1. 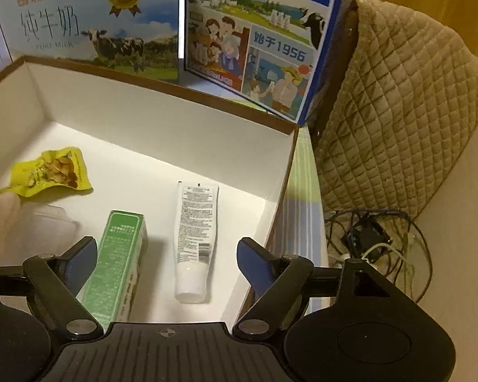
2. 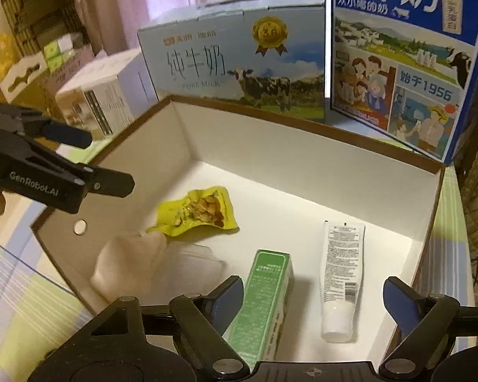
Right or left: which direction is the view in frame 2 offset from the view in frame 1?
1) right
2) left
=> 2
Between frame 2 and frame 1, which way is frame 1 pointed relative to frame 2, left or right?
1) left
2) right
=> 2
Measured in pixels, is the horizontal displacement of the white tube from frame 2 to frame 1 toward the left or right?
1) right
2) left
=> 2
